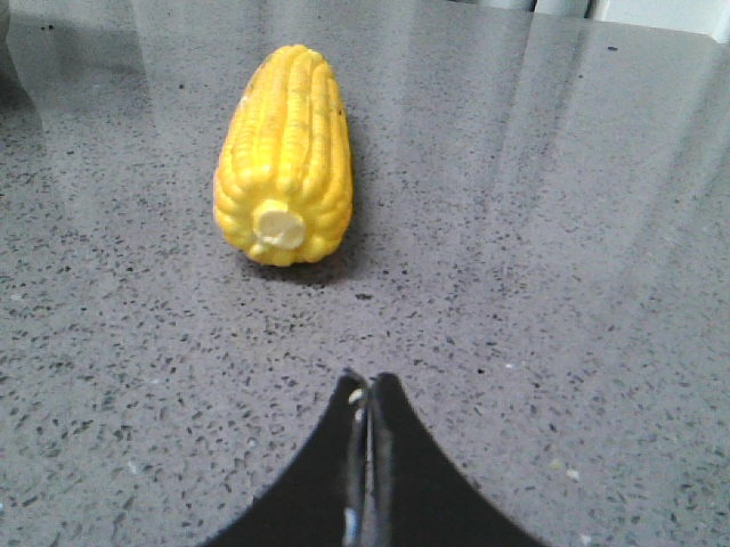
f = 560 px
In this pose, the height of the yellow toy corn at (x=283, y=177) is 0.05 m.
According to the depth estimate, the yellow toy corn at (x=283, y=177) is 0.18 m from the camera.
